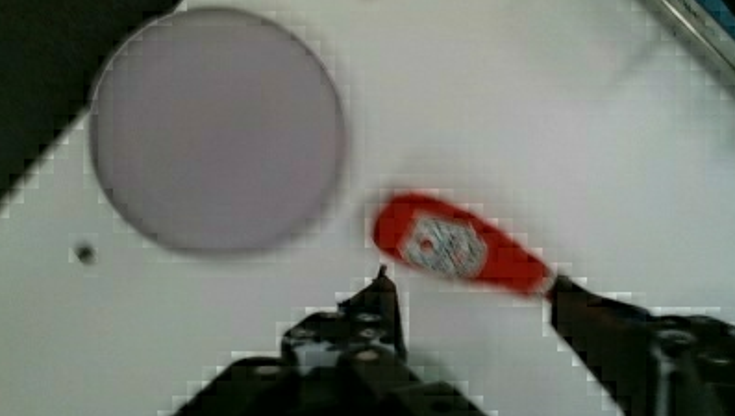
Estimate depth: the plate near 217,128. Reply in plain English.
=> The distance from the camera to the plate near 217,128 is 0.516 m.
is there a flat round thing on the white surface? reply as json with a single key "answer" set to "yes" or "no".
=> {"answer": "yes"}
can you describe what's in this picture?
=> a dark gripper reaches in from the bottom over a white surface, with a red tapered object that has a silvery patterned patch lying between its fingers. a flat round greyish-purple disc, maybe a plate, sits to the upper left. there's a dark area in the top left corner and a metallic edge with some blue in the top right.
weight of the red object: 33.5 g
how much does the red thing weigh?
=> 33.5 g
Estimate how far from the lens the surface at 450,348 is. Reply in plain English.
=> From the lens, the surface at 450,348 is about 0.569 m away.
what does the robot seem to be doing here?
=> probably picking up or placing the red object
Estimate the distance that separates the surface at 450,348 and the surface at 23,254. Reply in plain English.
=> Straight-line distance, the surface at 450,348 to the surface at 23,254: 0.417 m.
